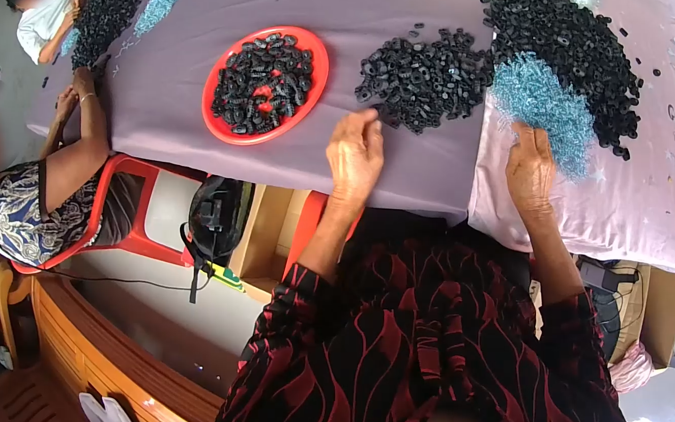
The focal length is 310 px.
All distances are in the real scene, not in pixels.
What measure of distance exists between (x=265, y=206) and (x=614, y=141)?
861mm

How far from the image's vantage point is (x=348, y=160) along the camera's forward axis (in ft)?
1.231

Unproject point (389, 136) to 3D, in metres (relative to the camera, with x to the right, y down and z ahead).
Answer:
(0.073, -0.107, 0.436)

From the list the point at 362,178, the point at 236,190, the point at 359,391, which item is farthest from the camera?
the point at 236,190

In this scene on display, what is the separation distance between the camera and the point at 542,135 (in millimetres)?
351

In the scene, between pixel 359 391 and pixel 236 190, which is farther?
pixel 236 190

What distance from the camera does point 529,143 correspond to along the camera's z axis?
34.4 centimetres

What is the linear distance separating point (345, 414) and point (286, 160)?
360 millimetres

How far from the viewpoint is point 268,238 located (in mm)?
969

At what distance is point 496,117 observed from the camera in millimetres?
418

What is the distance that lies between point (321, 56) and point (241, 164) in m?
0.212

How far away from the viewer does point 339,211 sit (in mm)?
397

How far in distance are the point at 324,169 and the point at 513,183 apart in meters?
0.268

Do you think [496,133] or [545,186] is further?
[496,133]

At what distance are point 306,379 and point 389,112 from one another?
36.2 cm

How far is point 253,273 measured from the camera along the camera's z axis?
94.3 cm

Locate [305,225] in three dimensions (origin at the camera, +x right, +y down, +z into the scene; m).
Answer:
(-0.048, 0.022, 0.472)

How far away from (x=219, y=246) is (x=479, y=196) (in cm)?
80.8

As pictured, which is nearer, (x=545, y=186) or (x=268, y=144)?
(x=545, y=186)

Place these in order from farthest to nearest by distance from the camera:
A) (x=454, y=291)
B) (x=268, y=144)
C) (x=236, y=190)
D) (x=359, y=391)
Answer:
(x=236, y=190)
(x=268, y=144)
(x=454, y=291)
(x=359, y=391)

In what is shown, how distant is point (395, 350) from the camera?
25.2 centimetres

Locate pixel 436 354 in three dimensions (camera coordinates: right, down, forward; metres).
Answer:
(0.077, 0.117, 0.226)

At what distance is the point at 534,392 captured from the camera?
0.191 meters
